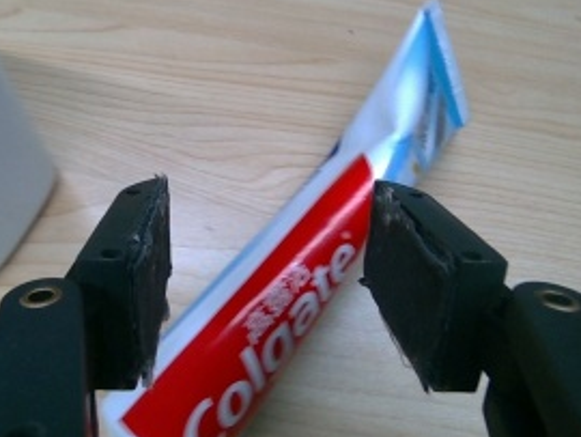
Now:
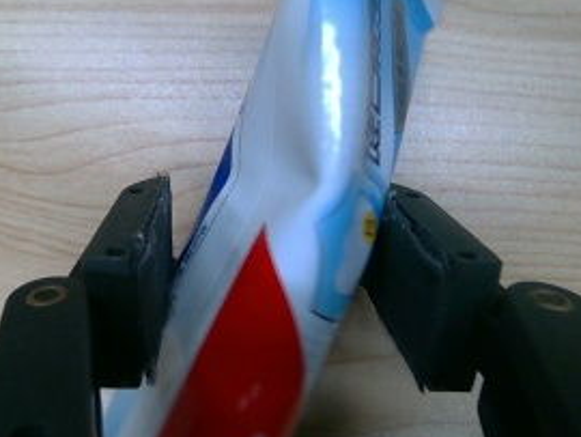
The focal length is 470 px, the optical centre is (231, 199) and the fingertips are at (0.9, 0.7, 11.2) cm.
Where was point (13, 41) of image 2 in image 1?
[199, 93]
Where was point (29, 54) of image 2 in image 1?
[208, 100]
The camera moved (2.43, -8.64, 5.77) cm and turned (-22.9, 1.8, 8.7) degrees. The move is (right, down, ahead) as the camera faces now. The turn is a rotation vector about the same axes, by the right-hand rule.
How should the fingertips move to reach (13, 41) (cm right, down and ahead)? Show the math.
Match in image 1: (199, 93)
Lens distortion: small
Corrected for the turn = (199, 93) rotated by (22.9, -1.8, -8.7) degrees = (141, -128)
Disparity in y = -128 - 41 = -169 px
Pixels from centre = -128 - 199 = -327 px
Depth = (focal length * move down - pixels from centre * move ahead) / disparity = (470 * (-8.64) - (-327) * 5.77) / (-169) = (-4060.8 - (-1886.79)) / (-169) = -2174.01 / (-169) = 12.9 cm
Right of the camera = (x - centre x) * depth / focal length = (13 - 231) * 12.9 / 470 = -6.0 cm
Down from the camera = (y - centre y) * depth / focal length = (41 - 199) * 12.9 / 470 = -4.3 cm
From the fingertips = (right, down, depth) - fingertips = (-6.0, -4.3, 12.9) - (0.9, 0.7, 11.2) = (-6.9, -5.0, 1.7) cm
Between the fingers? no
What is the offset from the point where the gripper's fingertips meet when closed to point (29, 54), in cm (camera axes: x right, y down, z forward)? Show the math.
Match in image 1: (208, 100)
Lens distortion: small
Corrected for the turn = (208, 100) rotated by (22.9, -1.8, -8.7) degrees = (153, -120)
Disparity in y = -120 - 54 = -174 px
Pixels from centre = -120 - 199 = -319 px
Depth = (focal length * move down - pixels from centre * move ahead) / disparity = (470 * (-8.64) - (-319) * 5.77) / (-174) = (-4060.8 - (-1840.63)) / (-174) = -2220.17 / (-174) = 12.8 cm
Right of the camera = (x - centre x) * depth / focal length = (29 - 231) * 12.8 / 470 = -5.5 cm
Down from the camera = (y - centre y) * depth / focal length = (54 - 199) * 12.8 / 470 = -3.9 cm
From the fingertips = (right, down, depth) - fingertips = (-5.5, -3.9, 12.8) - (0.9, 0.7, 11.2) = (-6.4, -4.6, 1.6) cm
Between the fingers? no
